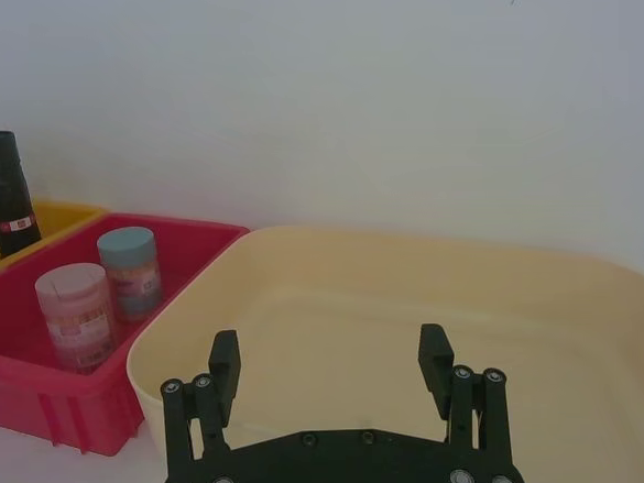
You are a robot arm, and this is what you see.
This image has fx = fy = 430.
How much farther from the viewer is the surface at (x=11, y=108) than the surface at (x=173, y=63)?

Approximately 6.5 cm.

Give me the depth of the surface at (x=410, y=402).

Approximately 32.0 cm.

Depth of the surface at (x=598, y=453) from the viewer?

Approximately 28.1 cm.

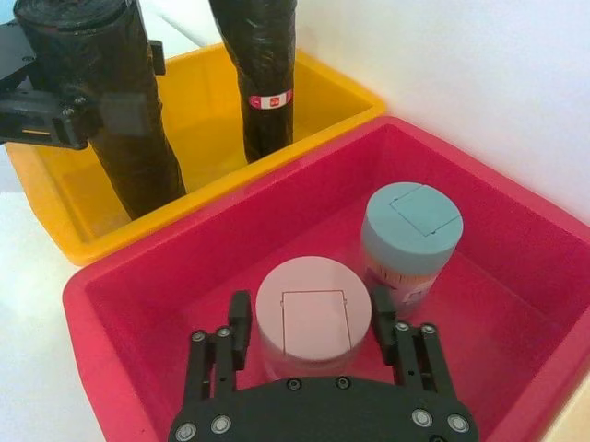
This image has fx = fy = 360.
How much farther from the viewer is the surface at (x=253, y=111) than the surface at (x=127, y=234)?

Approximately 8.6 cm.

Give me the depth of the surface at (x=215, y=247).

Approximately 22.2 cm.

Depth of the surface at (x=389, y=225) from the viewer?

Approximately 18.2 cm.

